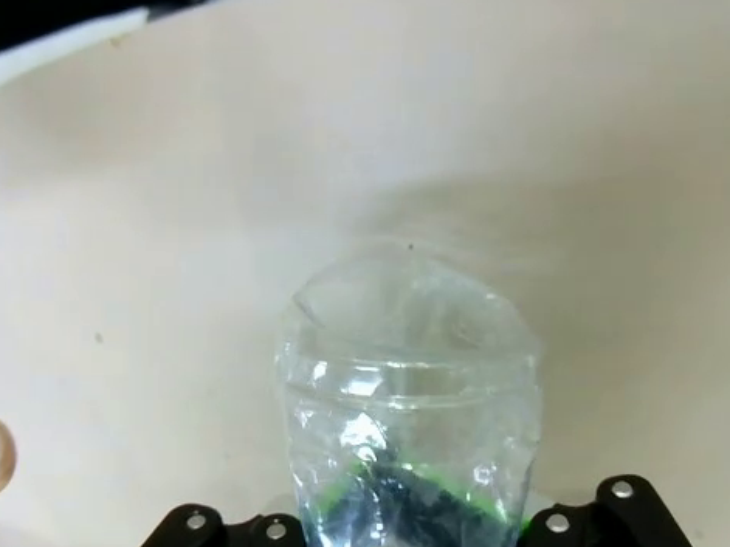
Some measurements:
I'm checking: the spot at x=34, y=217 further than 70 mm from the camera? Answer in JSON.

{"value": true}

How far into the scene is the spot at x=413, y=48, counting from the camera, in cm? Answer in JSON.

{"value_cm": 12.6}

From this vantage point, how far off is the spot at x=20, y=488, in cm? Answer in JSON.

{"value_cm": 23.8}

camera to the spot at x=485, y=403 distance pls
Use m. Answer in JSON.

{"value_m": 0.124}

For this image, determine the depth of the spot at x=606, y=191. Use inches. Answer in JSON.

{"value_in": 5.0}

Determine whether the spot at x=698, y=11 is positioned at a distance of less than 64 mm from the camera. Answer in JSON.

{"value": false}

